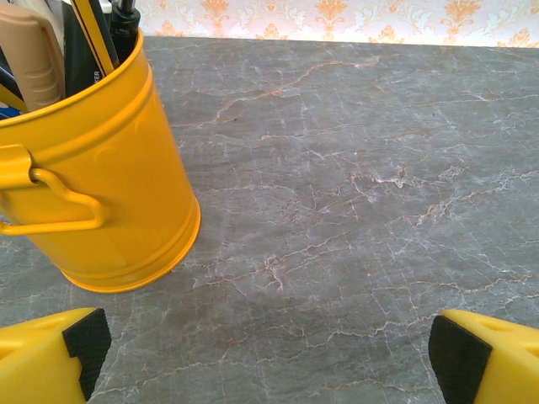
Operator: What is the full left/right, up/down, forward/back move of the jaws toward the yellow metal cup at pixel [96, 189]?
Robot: left: 2.8 inches / up: 0.7 inches / forward: 2.0 inches
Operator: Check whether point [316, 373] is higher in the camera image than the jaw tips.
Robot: no
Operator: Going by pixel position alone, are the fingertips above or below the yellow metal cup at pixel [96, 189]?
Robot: below
